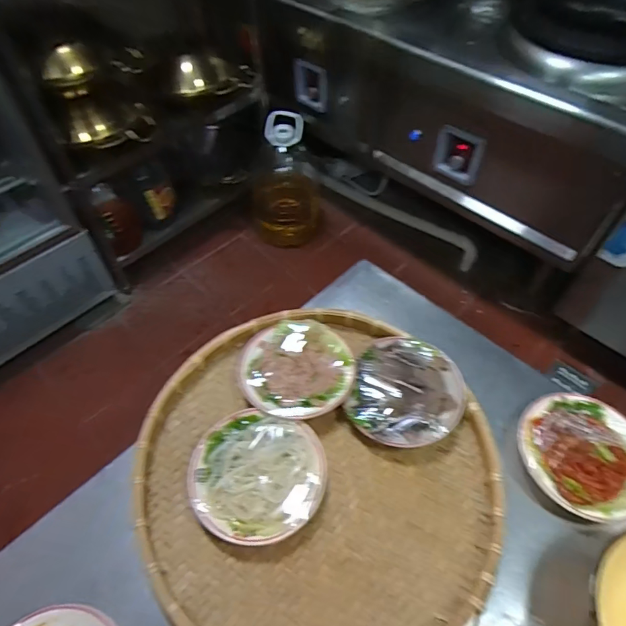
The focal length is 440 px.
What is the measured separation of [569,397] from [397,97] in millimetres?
956

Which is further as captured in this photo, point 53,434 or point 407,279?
point 407,279

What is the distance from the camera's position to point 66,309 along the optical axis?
1107 millimetres

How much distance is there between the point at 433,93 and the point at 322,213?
0.535m

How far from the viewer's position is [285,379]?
57.0 cm

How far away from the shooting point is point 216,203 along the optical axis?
144.2 cm

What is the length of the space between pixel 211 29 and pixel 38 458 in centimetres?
125.0

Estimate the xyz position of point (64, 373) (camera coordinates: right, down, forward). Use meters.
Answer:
(-0.621, 0.150, 1.103)

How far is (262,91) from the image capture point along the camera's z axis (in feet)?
4.286

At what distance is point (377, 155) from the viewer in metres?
1.309

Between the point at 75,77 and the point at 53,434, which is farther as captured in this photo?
the point at 53,434

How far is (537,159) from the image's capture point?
1.160m

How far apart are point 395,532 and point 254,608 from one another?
16.6 centimetres

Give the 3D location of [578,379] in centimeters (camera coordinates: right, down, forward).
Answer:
(83.5, 21.1, 138.9)

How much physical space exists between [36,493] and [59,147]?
79.0 centimetres

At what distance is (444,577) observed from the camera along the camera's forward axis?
46.2 centimetres

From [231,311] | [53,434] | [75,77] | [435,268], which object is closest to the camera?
[75,77]

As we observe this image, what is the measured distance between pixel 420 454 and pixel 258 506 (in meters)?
0.203

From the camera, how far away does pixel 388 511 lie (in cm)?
50.3

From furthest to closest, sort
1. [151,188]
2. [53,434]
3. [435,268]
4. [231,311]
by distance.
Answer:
[435,268]
[231,311]
[151,188]
[53,434]

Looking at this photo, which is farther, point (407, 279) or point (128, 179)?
point (407, 279)

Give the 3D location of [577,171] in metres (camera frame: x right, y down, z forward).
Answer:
(0.660, -0.351, 1.101)

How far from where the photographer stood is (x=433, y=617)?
1.448 ft
